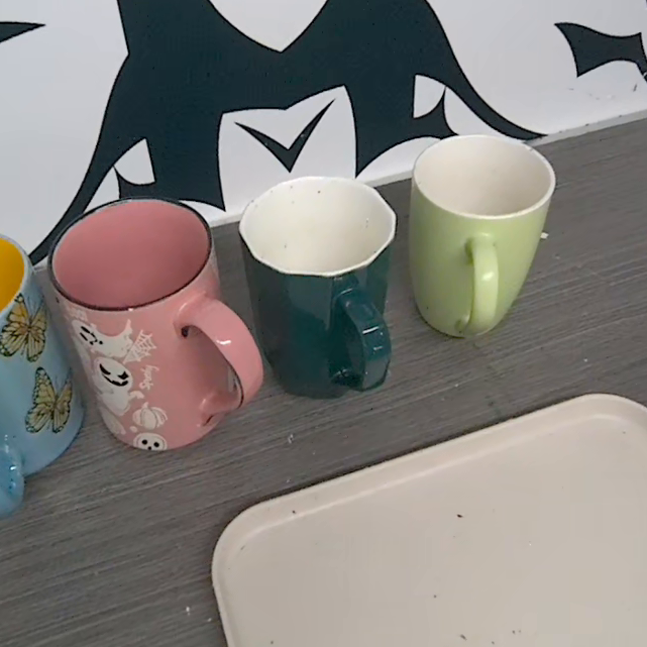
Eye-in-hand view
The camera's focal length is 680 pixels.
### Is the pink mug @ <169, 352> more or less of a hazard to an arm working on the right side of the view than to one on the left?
less

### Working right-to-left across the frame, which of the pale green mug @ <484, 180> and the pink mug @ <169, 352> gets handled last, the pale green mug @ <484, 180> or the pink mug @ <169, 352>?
the pink mug

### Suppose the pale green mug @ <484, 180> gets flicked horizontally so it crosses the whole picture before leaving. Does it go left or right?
left

